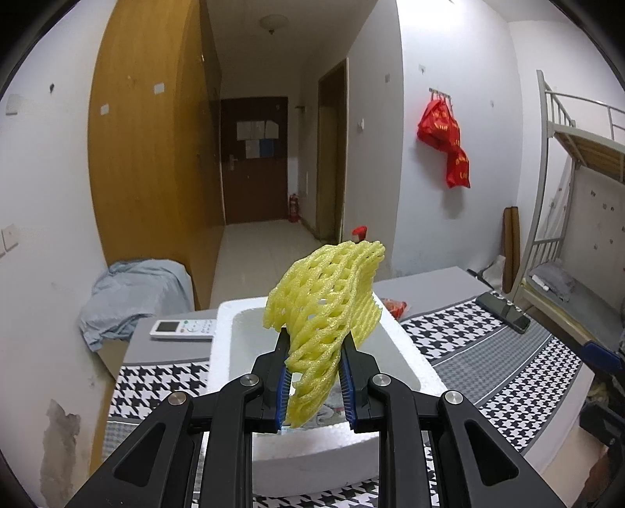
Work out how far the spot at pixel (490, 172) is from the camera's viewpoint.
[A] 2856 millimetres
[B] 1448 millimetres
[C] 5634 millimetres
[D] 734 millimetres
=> B
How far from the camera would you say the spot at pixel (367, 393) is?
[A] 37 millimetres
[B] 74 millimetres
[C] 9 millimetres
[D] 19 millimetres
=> B
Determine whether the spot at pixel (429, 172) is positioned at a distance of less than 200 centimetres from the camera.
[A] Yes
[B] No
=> A
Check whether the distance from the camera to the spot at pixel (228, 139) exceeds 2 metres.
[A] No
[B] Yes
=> B
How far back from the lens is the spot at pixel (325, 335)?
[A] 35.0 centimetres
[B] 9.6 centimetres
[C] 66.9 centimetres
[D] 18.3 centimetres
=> B
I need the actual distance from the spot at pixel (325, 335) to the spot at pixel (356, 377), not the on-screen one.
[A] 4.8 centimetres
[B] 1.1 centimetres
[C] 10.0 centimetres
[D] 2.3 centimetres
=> D
